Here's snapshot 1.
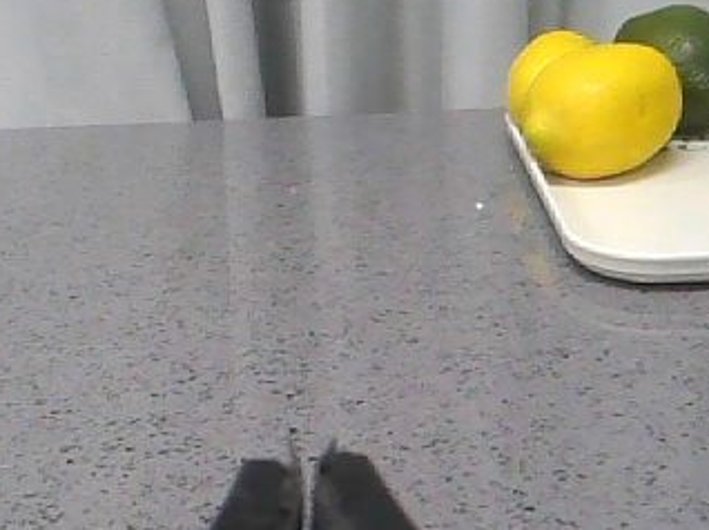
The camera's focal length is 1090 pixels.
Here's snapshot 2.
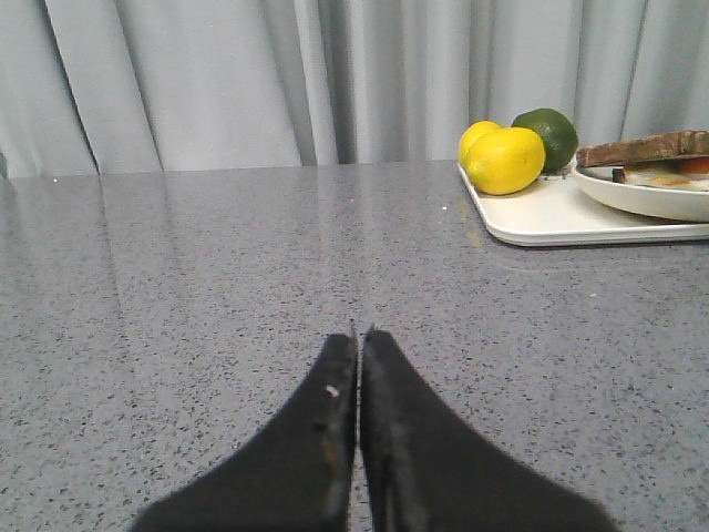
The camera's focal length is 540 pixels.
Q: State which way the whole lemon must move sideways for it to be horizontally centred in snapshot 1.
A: left
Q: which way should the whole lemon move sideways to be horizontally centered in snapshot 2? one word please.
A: left
